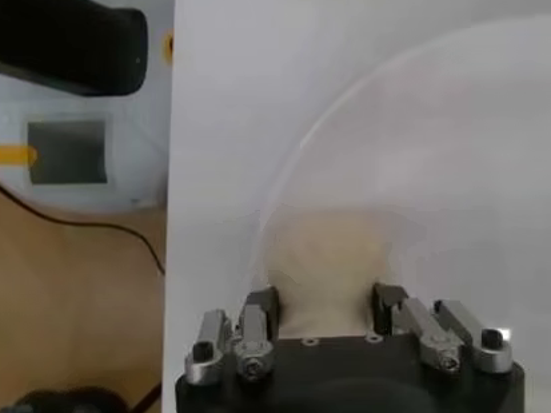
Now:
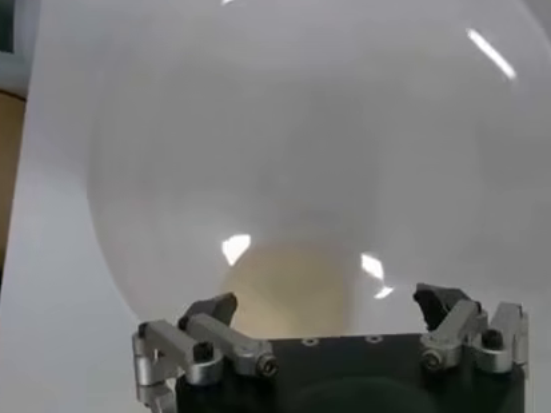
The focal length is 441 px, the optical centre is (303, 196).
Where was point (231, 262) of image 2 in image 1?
out of view
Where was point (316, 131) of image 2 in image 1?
[502, 272]
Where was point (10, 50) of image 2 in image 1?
[103, 180]
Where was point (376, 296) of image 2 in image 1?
out of view
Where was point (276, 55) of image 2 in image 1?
[439, 190]
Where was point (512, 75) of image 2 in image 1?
out of view
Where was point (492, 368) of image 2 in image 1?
on the gripper
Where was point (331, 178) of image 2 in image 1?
[531, 327]
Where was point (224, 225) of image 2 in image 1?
hidden
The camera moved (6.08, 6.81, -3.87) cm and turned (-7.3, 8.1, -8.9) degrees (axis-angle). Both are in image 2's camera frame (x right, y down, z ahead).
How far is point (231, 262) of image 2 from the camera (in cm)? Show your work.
Same point in image 1: out of view, so can't triangulate
Estimated depth ≈ 30.1 cm
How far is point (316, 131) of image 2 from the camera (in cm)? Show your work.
Same point in image 1: (502, 272)
Lens distortion: small
Without the rotation = (502, 272) rotated by (7.3, -8.1, 8.9) degrees = (420, 236)
Shift in y = 236 - 131 = 105 px
Pixels from centre = 236 - 196 = 40 px
Depth = (focal length × move down - pixels from centre × move ahead) / shift = (441 × 6.81 - 40 × (-3.87)) / 105 = (3003.21 - (-154.8)) / 105 = 3158.01 / 105 = 30.1 cm
